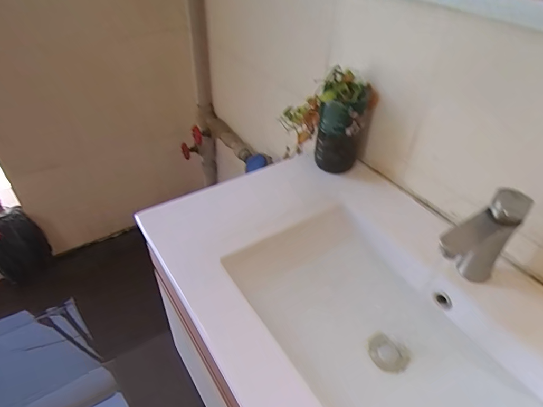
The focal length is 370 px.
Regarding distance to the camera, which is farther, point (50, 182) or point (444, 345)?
point (50, 182)

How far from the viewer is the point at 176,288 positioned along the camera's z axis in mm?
576

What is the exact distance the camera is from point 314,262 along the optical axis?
0.622 metres

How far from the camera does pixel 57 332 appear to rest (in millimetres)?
1712

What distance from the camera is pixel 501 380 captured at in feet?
1.649

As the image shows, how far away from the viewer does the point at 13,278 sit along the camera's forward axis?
1309mm

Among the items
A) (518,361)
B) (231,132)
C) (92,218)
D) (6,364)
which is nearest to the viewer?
(518,361)

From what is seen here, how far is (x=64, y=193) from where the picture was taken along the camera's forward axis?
4.356 feet

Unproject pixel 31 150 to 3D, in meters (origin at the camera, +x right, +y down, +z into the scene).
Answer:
(-0.759, -0.168, 1.155)

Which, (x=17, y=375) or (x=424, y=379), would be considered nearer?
(x=424, y=379)

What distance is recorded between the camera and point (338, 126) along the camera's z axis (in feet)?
2.217

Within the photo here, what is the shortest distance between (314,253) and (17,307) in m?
1.344

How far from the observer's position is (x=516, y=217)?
48.4 centimetres

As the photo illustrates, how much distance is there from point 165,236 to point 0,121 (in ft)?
2.582

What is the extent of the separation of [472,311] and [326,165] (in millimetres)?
363

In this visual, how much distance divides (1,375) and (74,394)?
1.814 feet

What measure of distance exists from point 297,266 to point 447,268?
237mm

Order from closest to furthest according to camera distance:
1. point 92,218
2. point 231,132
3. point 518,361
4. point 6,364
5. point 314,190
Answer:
point 518,361
point 314,190
point 231,132
point 92,218
point 6,364

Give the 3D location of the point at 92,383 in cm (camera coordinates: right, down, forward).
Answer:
(-105.2, 106.1, 215.2)

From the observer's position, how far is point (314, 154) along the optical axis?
76.8 centimetres

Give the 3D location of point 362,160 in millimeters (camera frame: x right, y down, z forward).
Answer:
(191, -92, 770)

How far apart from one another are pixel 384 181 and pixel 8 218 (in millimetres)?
1187
